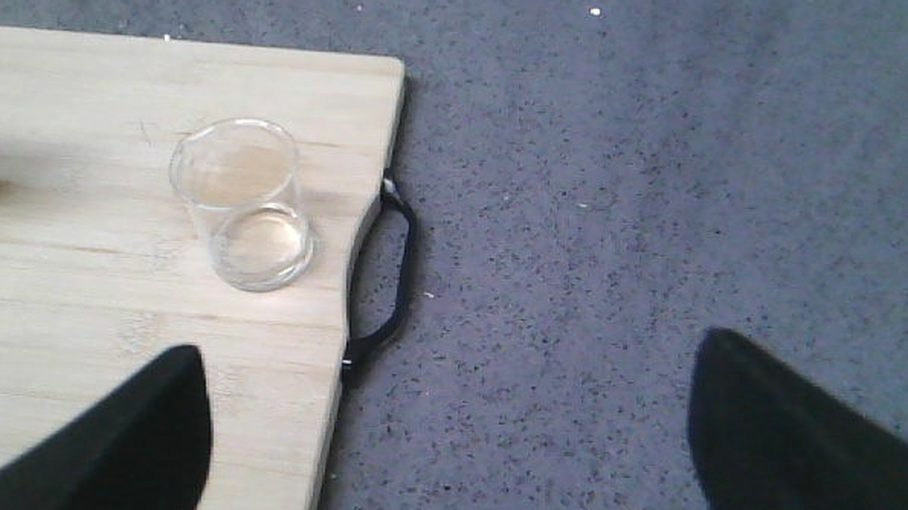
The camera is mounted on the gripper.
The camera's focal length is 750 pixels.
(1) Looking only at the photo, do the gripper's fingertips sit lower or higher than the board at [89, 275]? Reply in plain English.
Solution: The gripper's fingertips are lower in the photo.
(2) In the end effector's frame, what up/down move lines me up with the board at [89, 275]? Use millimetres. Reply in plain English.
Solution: Move 80mm down.
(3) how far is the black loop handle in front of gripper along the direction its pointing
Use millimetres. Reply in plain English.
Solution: Something like 170mm.
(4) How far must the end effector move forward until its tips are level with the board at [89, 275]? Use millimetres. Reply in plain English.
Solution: 196mm in the pointing direction.
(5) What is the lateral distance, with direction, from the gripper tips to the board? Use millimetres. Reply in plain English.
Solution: Around 157mm to the left.
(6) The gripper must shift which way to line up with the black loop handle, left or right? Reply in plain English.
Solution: The answer is left.
